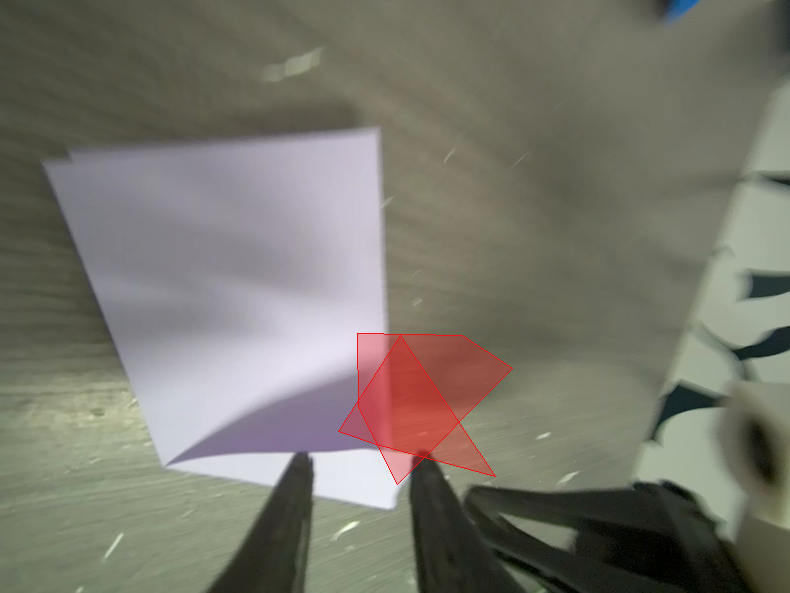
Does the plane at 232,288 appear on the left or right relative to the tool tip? left
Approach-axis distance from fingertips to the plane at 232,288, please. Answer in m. 0.047 m
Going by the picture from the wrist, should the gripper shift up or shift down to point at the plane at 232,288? up
